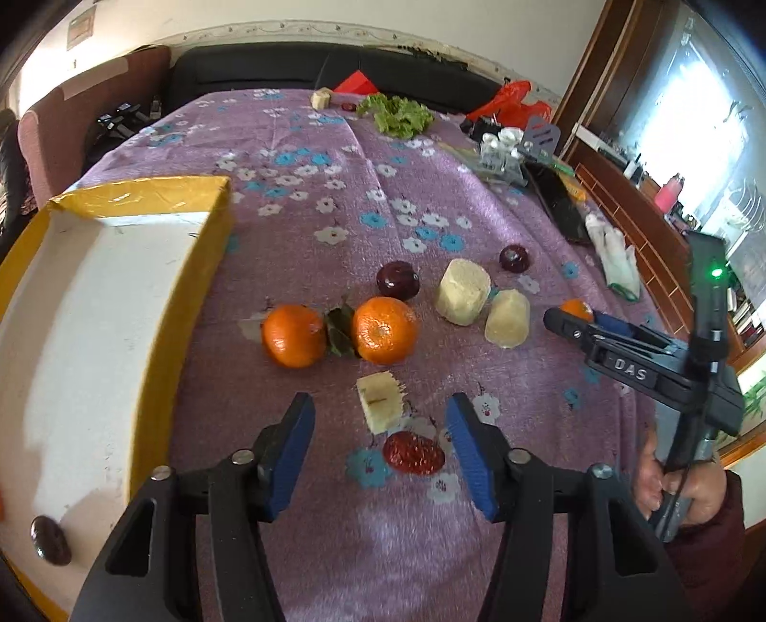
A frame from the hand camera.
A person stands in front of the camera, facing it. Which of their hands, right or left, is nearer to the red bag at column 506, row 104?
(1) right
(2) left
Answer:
(2)
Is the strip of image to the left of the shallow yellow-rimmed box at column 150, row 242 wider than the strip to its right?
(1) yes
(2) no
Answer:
(2)
